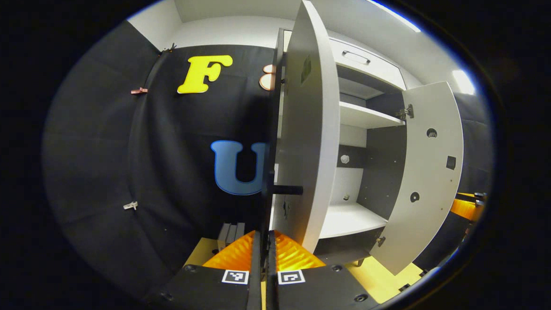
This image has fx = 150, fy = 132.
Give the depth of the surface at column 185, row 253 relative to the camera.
Looking through the camera, the surface at column 185, row 253 is about 25.1 cm away.
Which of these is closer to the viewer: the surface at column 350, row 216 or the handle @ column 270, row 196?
Looking at the surface at column 350, row 216 and the handle @ column 270, row 196, what sits nearer the lens is the handle @ column 270, row 196.
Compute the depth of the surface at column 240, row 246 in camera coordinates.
The surface at column 240, row 246 is at a depth of 9.4 cm.
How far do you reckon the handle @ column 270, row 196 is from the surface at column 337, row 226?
A string stretched from the handle @ column 270, row 196 to the surface at column 337, row 226 would measure 12.3 cm.
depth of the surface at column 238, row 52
Judging by eye, the surface at column 238, row 52 is 24.7 cm from the camera.
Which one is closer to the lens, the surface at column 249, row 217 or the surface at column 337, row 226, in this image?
In this photo, of the surface at column 249, row 217 and the surface at column 337, row 226, the one closer to the camera is the surface at column 337, row 226.
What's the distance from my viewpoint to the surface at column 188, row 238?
From the viewpoint of this photo, the surface at column 188, row 238 is 25.2 cm away.
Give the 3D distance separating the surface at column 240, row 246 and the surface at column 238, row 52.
The surface at column 240, row 246 and the surface at column 238, row 52 are 36.9 cm apart.
